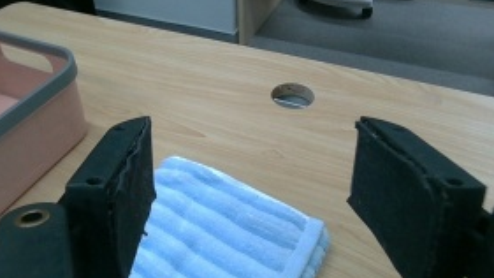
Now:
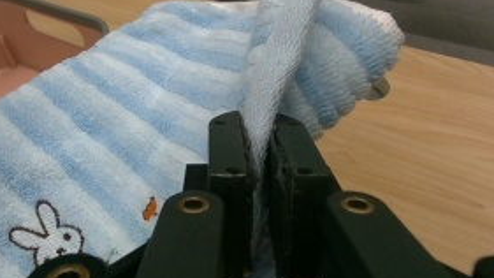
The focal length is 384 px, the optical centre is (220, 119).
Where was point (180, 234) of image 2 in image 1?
on the gripper
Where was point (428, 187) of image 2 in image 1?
[339, 173]
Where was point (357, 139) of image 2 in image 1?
[286, 139]
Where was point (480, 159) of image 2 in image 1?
hidden
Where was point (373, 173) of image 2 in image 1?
[297, 165]
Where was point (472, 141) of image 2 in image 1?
hidden
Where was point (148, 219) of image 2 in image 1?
hidden
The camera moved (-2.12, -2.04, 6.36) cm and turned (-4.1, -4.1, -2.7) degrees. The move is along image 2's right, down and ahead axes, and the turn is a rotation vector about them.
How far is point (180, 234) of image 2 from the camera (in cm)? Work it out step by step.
Same point in image 1: it moves with the camera, so can't triangulate
Estimated depth ~ 6.1 cm
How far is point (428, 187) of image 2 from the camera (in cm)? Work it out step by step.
Same point in image 1: (339, 173)
Lens distortion: small
Corrected for the turn = (339, 173) rotated by (4.1, 4.1, 2.7) degrees = (367, 152)
Disparity in x = 367 - 428 = -61 px
Pixels from centre = 367 - 220 = 147 px
Depth = (focal length * move right - pixels from centre * move ahead) / disparity = (384 * (-2.12) - 147 * 6.36) / (-61) = (-814.08 - 934.92) / (-61) = -1749 / (-61) = 28.7 cm
